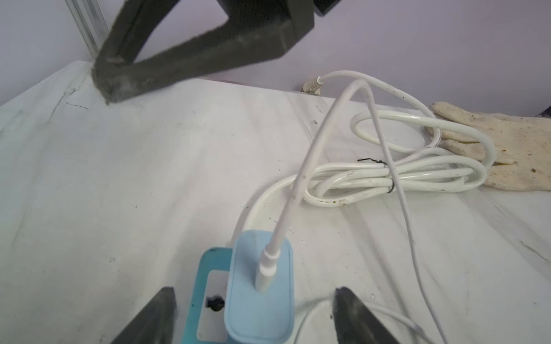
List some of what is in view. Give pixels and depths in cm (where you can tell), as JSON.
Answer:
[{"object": "glove", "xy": [522, 152], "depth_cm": 28.1}, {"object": "light-blue block", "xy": [257, 319], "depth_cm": 9.2}, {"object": "tied cord", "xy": [397, 177]}]

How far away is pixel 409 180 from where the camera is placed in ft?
0.76

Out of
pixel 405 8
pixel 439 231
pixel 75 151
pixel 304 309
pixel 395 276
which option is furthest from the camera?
pixel 405 8

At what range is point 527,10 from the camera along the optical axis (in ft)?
1.01

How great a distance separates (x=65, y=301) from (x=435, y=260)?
280 millimetres

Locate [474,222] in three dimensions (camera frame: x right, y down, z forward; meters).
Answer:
(0.179, 0.043, 0.223)

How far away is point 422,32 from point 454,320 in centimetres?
33.9

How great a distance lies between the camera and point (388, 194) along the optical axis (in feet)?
0.78

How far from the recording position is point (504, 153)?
0.914 ft

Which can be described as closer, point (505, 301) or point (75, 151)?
point (505, 301)

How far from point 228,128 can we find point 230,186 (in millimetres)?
89

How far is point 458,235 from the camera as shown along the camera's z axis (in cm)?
21.3

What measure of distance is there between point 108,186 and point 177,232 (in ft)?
0.30

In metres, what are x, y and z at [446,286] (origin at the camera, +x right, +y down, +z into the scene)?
(0.127, 0.080, 0.184)

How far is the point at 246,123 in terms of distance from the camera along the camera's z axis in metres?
0.30

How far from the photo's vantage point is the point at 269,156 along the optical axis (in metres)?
0.26

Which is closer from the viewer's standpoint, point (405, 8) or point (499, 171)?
point (499, 171)

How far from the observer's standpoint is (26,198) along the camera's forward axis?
201 mm
